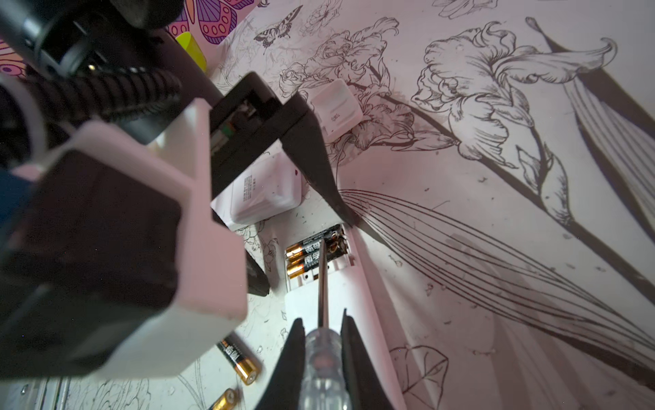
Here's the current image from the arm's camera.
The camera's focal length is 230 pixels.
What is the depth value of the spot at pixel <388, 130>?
Around 18.3 cm

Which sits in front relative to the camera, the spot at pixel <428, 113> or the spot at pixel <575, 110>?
The spot at pixel <575, 110>

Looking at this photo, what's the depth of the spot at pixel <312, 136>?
Around 11.6 cm

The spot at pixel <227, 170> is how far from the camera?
Around 11.3 cm

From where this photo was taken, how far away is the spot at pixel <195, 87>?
Around 11.5 cm

